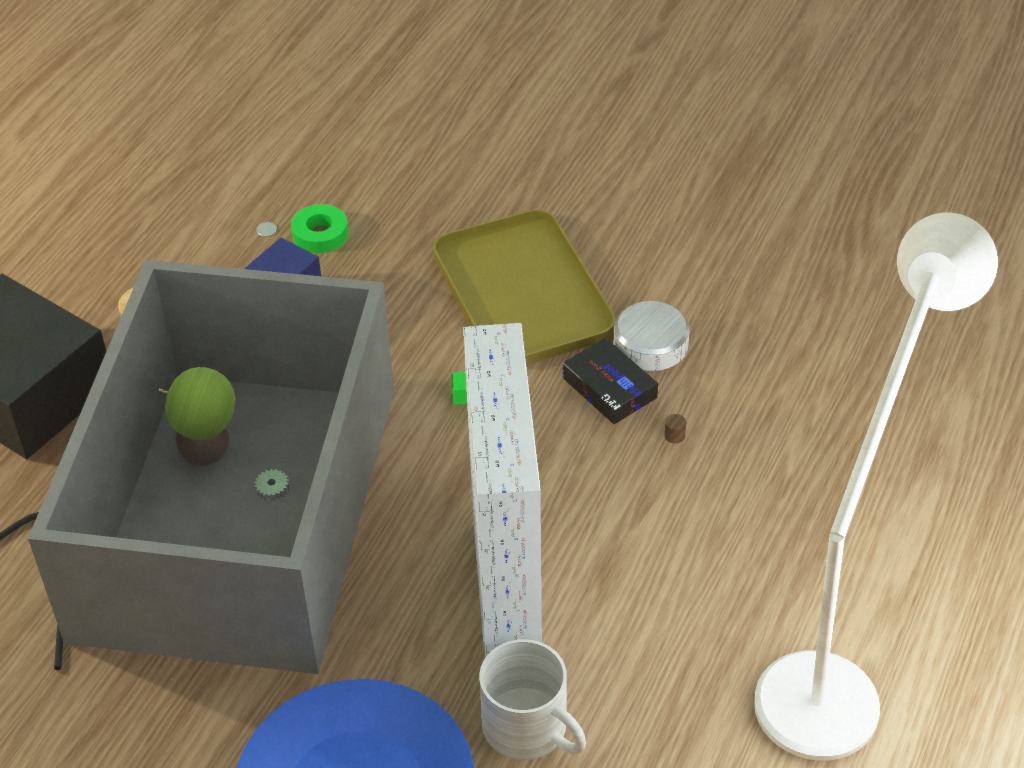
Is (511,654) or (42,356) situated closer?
(511,654)

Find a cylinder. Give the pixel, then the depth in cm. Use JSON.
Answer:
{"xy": [675, 428], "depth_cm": 195.9}

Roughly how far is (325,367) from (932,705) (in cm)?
73.9

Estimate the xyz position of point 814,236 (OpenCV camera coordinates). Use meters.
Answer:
(0.366, -0.178, 2.195)

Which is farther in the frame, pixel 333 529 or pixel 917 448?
pixel 917 448

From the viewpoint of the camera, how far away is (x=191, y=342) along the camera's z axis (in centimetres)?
200.7

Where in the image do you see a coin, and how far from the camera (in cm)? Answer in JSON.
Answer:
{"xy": [266, 229], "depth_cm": 221.8}

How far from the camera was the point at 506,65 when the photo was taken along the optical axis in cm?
243.4

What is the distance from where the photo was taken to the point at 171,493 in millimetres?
1936

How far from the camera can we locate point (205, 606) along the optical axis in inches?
67.84

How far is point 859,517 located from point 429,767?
20.96 inches

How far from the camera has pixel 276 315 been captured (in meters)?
1.954

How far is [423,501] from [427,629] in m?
0.165

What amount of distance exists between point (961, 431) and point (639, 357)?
361mm

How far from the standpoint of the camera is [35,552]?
66.94 inches

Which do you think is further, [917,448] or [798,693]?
[917,448]

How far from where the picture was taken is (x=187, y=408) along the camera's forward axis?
1.860 metres

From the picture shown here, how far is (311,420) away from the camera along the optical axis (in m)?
2.003

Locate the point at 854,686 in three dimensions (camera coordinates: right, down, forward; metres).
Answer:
(0.328, 0.290, 1.739)
